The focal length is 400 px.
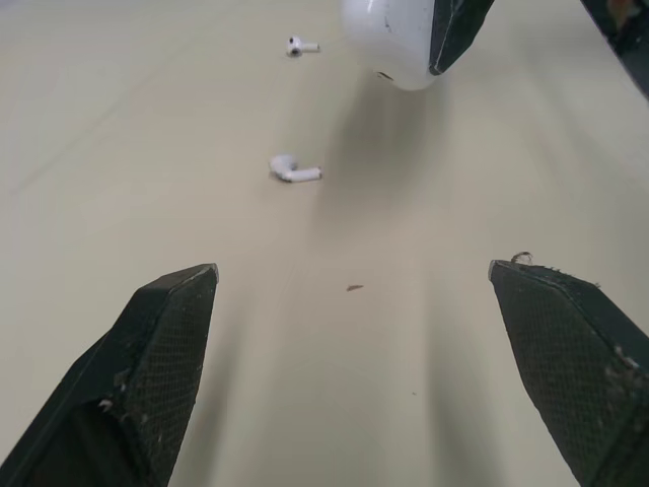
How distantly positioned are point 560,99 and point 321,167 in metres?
0.18

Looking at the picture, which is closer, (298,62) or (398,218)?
(398,218)

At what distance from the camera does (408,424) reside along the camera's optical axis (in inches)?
5.27

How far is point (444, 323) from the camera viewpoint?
0.520 feet

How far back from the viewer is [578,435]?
0.07 m

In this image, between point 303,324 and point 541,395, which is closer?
point 541,395

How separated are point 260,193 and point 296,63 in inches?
7.07

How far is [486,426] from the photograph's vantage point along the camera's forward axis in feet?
0.43

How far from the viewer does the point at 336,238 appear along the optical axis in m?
0.20

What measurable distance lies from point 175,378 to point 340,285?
109mm

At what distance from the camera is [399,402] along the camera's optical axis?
0.456 ft

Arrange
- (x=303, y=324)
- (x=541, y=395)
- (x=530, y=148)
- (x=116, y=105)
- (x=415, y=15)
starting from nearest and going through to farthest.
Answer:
1. (x=541, y=395)
2. (x=415, y=15)
3. (x=303, y=324)
4. (x=530, y=148)
5. (x=116, y=105)

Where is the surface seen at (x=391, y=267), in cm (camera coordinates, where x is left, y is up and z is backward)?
(-3.0, -1.0, -18.1)

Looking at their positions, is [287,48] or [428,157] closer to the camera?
[428,157]

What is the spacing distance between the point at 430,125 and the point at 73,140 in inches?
10.11

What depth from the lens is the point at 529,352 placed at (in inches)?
3.22

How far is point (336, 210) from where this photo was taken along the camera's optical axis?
21.2cm

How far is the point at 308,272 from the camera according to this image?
0.600ft

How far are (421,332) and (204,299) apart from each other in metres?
0.10

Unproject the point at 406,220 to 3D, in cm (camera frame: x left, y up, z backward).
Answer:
(-4.1, 1.3, -20.3)

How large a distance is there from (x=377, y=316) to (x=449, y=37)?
106mm

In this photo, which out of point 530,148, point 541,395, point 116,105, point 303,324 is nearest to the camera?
point 541,395

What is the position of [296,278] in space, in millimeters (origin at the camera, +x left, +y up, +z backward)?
(13, -15, -180)
